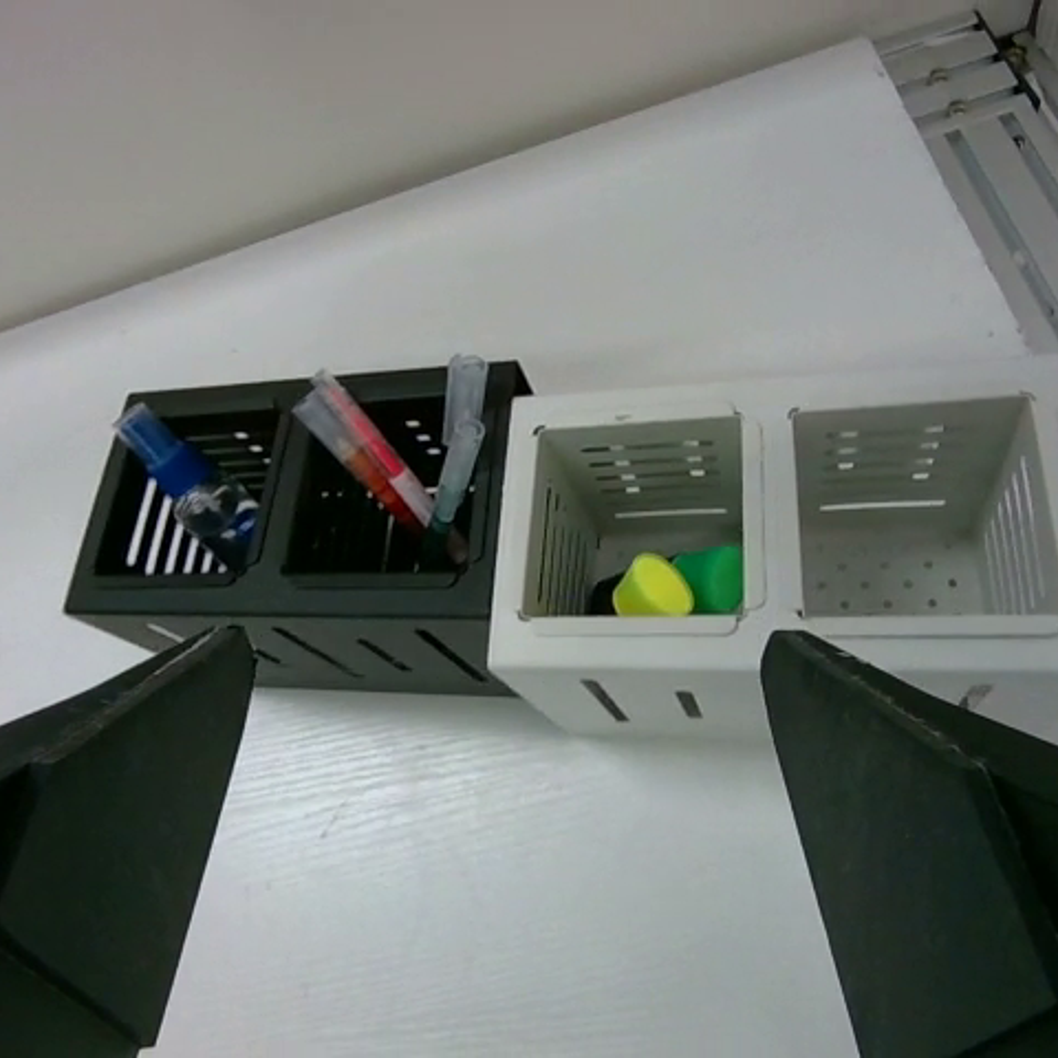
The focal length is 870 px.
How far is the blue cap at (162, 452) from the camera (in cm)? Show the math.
Real size ≈ 4.2 cm
Opposite edges: (123, 413), (195, 485)
Size in the image = sqrt((195 - 123)^2 + (485 - 413)^2) = 102 px
Distance = focal length * real size / size in the image = 870 * 4.2 / 102 = 35.8 cm
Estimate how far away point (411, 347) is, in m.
0.527
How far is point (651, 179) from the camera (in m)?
0.525
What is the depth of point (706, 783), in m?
0.378
